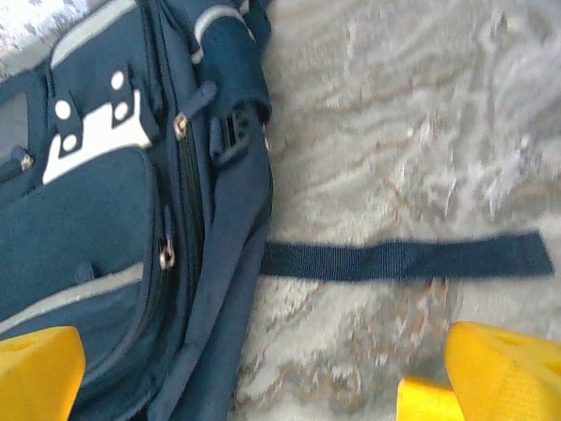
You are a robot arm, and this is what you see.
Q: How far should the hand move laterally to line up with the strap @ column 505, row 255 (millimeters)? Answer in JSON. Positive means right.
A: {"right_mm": 128}
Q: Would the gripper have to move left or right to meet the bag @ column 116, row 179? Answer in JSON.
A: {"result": "left"}
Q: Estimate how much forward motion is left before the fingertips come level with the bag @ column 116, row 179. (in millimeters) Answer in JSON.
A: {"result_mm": 163}
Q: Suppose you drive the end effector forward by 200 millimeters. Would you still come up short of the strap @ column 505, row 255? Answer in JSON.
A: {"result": false}
